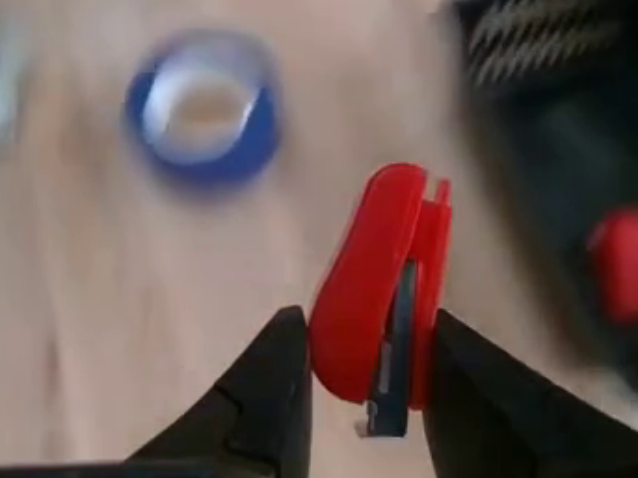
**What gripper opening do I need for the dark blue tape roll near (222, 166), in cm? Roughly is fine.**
6 cm

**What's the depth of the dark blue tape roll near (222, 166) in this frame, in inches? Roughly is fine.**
9 in

